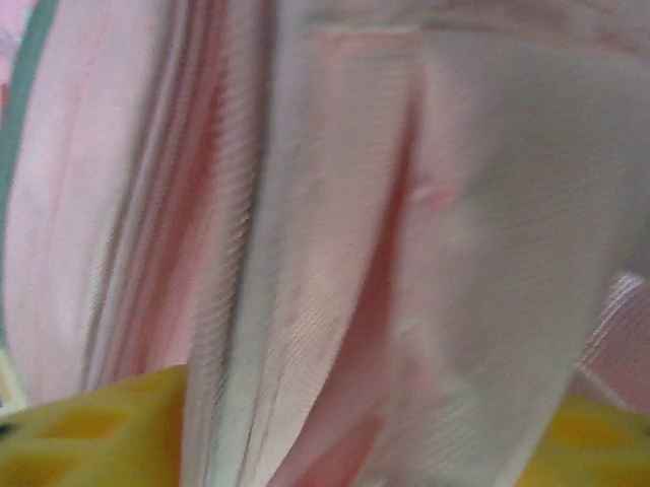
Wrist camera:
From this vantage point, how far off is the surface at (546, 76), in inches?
3.5 inches
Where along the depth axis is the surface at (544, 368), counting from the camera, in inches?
3.7 inches
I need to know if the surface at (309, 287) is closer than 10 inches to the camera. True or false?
True
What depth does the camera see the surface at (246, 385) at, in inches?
4.3 inches
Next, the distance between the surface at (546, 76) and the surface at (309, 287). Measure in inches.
3.0 inches
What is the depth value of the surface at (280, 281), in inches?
4.3 inches
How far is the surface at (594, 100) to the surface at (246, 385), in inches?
4.4 inches
